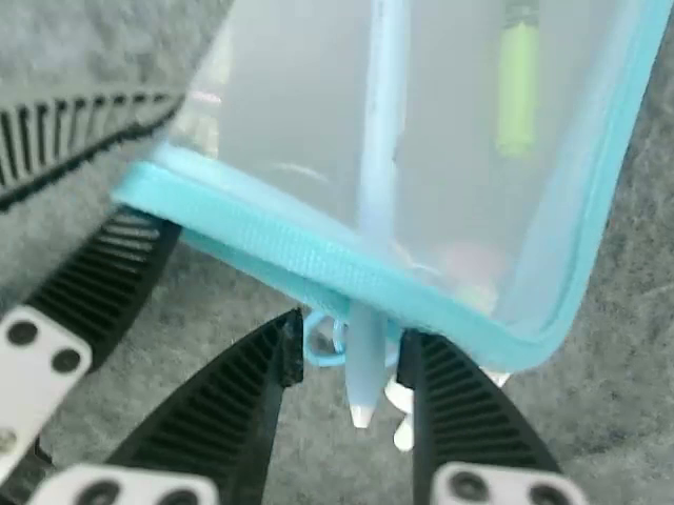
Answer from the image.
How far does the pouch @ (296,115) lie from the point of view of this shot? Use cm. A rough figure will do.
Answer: 18
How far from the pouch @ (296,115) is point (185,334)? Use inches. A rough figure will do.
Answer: 5
